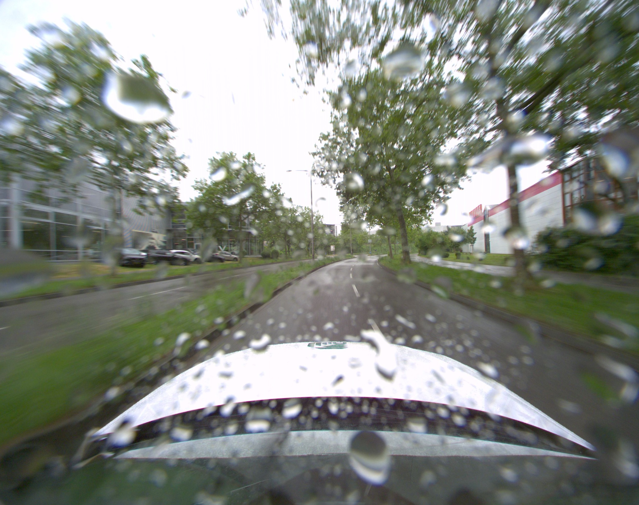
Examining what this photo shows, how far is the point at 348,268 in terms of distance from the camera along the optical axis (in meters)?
21.4

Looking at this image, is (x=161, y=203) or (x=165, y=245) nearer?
(x=161, y=203)

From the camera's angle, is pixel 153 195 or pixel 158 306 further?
pixel 153 195

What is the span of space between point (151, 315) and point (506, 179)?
10136 mm

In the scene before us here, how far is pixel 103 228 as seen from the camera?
2673cm

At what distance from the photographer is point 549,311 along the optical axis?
4.80m

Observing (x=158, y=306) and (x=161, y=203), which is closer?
(x=158, y=306)

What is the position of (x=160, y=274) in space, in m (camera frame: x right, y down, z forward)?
(-10.74, 1.50, 15.73)

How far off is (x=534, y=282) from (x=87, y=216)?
35.7 metres

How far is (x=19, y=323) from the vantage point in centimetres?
547

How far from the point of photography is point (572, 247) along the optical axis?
41.4 feet

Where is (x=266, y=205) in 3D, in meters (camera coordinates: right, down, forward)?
(-6.30, -4.95, 26.06)

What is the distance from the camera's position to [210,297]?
664 cm

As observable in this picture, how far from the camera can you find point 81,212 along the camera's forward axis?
951 inches

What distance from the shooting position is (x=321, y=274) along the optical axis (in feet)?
52.2

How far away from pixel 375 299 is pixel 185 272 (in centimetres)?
1424

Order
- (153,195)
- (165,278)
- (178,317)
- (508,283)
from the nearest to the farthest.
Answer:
(178,317)
(508,283)
(165,278)
(153,195)

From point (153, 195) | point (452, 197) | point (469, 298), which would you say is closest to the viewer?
point (469, 298)

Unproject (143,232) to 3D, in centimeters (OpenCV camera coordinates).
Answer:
(-2519, -262, 3342)

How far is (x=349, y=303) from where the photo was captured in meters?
7.16

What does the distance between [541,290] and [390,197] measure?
14919 millimetres

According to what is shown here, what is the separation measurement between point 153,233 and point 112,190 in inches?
1040

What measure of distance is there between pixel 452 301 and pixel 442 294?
107cm
